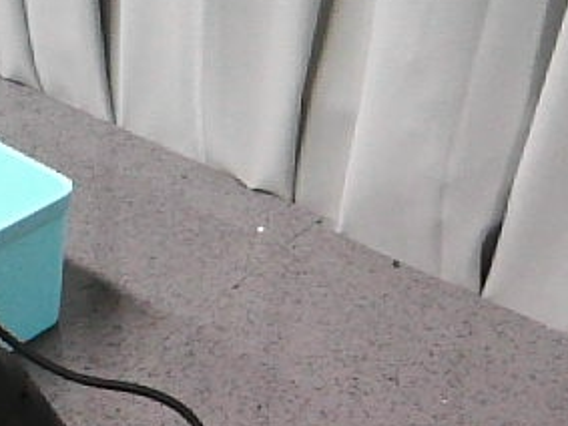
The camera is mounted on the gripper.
1. Which is closer to the camera if you compare the surface at 269,264 and the surface at 21,103?
the surface at 269,264
2. From the viewpoint of this shot, is the surface at 261,193 under 120 centimeters away?
yep
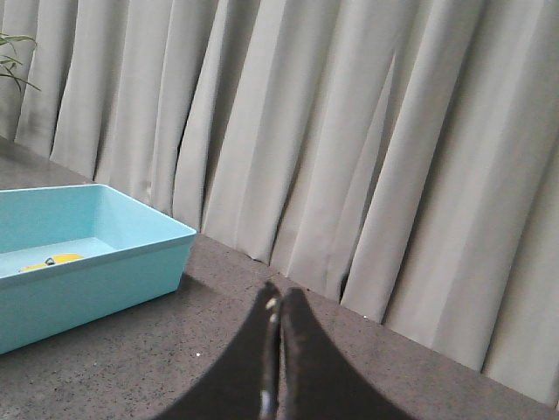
3. Which is closer to the camera if you compare the surface at 132,87 and the surface at 410,99?
the surface at 410,99
4. From the viewpoint of this shot, is the surface at 358,121 under 36 centimeters away?
nope
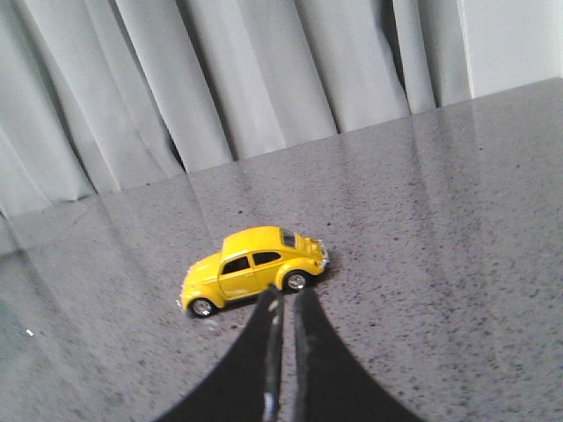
5. Which is closer to the camera if you compare the surface at 493,244 and the surface at 212,381?
the surface at 212,381
6. From the viewpoint of this shot, is the surface at 480,235 under 40 centimeters away?
yep
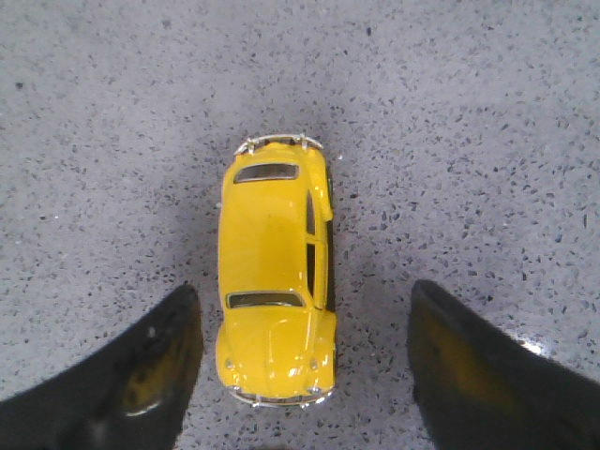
7. Which is closer to the camera if you compare the surface at 448,416 and the surface at 370,193?
the surface at 448,416
8. From the viewpoint of this shot, is the surface at 64,345 under 14 centimeters away?
nope
